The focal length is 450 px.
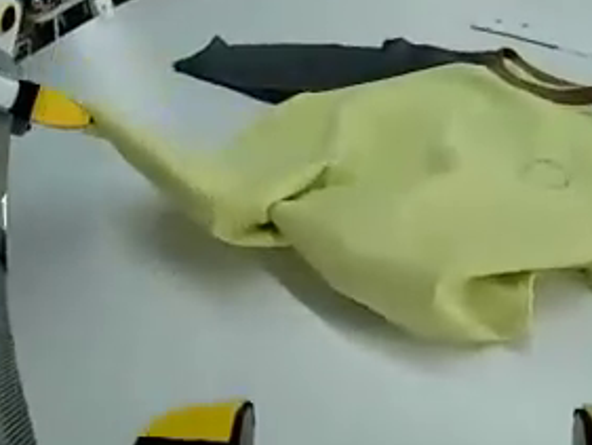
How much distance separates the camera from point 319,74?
17.58 inches

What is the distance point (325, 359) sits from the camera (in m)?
0.208

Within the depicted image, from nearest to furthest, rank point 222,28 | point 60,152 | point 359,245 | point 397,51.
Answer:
point 359,245 → point 397,51 → point 60,152 → point 222,28

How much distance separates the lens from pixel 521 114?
11.79 inches

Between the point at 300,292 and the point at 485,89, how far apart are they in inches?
9.22

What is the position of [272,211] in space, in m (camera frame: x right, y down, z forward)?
(-0.012, -0.005, 0.235)

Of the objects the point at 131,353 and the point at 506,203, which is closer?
the point at 506,203

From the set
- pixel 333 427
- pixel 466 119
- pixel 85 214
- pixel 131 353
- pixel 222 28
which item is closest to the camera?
pixel 333 427

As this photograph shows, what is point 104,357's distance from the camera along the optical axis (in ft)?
0.807

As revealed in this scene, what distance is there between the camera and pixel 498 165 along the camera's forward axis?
262 millimetres

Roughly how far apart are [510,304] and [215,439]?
14.0 cm

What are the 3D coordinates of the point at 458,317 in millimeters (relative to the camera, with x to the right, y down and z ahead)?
(67, 41, 176)

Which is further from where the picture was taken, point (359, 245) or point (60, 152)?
point (60, 152)

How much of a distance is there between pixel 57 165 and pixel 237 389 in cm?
40.0

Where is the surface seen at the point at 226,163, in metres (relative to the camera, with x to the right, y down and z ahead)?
(-0.058, -0.047, 0.360)

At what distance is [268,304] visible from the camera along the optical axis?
243 millimetres

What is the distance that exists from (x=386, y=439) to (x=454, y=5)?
582mm

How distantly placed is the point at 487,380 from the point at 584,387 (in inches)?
1.74

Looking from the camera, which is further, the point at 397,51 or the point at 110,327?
the point at 397,51

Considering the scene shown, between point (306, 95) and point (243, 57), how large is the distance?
19.8cm

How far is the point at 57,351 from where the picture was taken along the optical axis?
0.260 meters

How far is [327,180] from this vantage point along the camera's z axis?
0.261m

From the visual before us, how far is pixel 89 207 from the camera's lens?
37.9cm
